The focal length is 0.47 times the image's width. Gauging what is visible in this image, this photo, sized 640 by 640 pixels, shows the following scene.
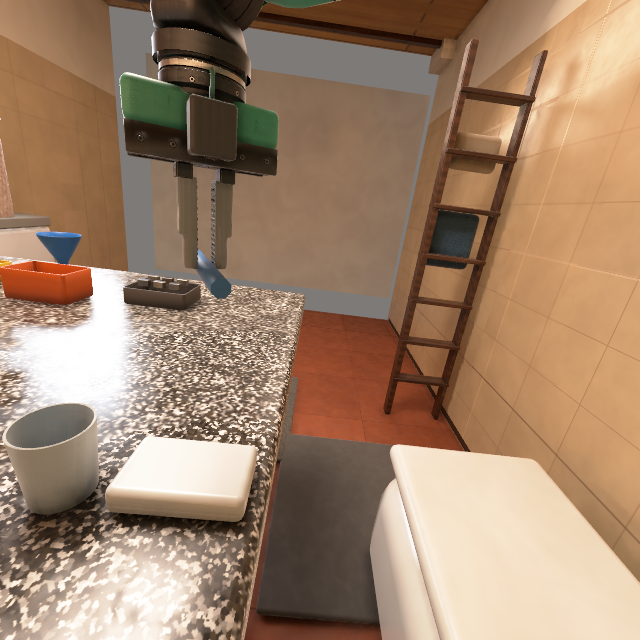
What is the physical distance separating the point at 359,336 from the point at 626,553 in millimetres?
2446

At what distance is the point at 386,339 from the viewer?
10.682 ft

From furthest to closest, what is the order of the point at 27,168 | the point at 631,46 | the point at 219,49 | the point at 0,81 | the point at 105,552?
the point at 27,168 → the point at 0,81 → the point at 631,46 → the point at 105,552 → the point at 219,49

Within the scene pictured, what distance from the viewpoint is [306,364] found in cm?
251.7

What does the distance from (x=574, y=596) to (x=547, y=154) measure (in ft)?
5.17

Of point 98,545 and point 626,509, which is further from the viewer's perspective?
point 626,509

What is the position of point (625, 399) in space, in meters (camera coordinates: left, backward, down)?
(-0.904, -0.937, 0.235)

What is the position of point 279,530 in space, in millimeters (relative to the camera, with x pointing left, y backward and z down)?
(152, -1185, 788)

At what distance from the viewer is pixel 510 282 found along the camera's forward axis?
155.1cm

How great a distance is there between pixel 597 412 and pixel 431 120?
3.08 meters

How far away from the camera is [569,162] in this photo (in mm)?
1267

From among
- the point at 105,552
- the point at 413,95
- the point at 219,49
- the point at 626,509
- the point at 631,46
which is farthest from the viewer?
the point at 413,95

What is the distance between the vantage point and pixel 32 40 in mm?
2221

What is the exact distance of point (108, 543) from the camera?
275 millimetres

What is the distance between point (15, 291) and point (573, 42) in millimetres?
2168

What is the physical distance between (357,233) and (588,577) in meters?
4.31

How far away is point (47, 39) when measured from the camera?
7.653 feet

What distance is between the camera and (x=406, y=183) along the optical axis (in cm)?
438.3

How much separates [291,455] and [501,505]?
945 mm

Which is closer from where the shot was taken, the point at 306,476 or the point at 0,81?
the point at 306,476

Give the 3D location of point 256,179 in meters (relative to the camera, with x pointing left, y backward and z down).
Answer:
(0.879, -4.379, -1.944)

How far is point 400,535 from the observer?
866mm

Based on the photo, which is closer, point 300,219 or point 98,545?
point 98,545
